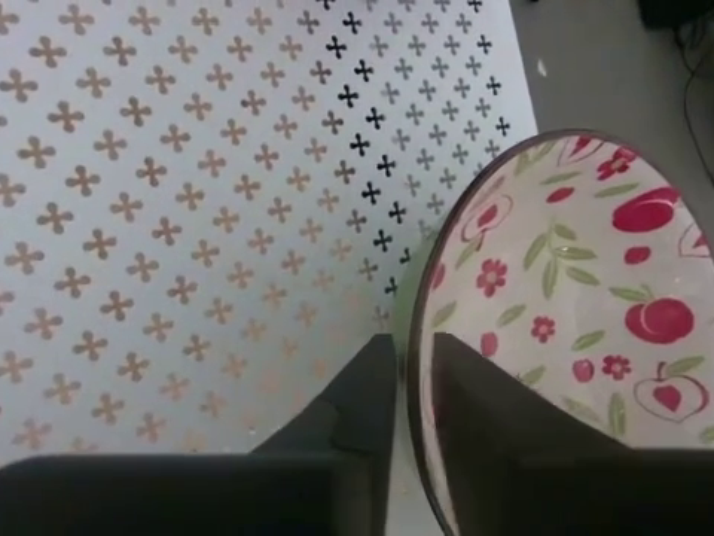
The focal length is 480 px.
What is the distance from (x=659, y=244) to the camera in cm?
14.8

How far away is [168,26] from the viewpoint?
13.3 centimetres

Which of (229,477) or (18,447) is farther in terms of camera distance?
(18,447)

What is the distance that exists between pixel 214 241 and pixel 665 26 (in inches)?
98.37

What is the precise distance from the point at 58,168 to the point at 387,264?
3.69 inches

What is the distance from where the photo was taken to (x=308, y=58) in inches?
5.95

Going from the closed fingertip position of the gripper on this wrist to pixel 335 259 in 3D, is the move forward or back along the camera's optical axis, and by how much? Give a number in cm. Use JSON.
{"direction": "forward", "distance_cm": 4.1}

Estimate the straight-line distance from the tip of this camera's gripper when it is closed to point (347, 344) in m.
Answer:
0.04

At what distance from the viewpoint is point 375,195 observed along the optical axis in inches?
6.23

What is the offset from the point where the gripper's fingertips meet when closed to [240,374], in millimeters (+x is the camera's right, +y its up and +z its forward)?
(-46, -10, 26)

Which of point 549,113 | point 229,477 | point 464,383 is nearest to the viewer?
point 229,477

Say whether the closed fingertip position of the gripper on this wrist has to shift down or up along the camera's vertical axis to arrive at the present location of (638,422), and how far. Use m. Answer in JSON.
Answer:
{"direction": "down", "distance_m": 0.029}

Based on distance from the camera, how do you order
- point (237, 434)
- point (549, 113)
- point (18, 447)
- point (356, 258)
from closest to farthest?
point (18, 447) → point (237, 434) → point (356, 258) → point (549, 113)

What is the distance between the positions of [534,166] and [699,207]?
235.4 centimetres

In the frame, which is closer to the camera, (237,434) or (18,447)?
(18,447)

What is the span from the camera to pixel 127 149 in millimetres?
126

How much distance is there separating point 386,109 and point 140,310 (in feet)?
0.32

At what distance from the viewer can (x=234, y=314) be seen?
0.14 metres

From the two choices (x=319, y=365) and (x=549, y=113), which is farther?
(x=549, y=113)

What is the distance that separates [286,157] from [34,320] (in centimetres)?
7.7

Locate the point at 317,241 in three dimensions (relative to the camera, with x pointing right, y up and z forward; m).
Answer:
(-0.012, 0.008, 0.148)

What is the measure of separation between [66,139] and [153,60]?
0.03 m

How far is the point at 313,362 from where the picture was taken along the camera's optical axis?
14.4 centimetres

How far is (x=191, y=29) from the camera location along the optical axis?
13.6cm

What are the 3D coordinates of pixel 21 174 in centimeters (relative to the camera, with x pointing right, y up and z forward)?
(-7.8, 2.2, 11.5)

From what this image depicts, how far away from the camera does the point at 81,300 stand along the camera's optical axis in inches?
4.68

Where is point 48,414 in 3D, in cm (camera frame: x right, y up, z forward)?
(-7.2, -3.4, 11.4)
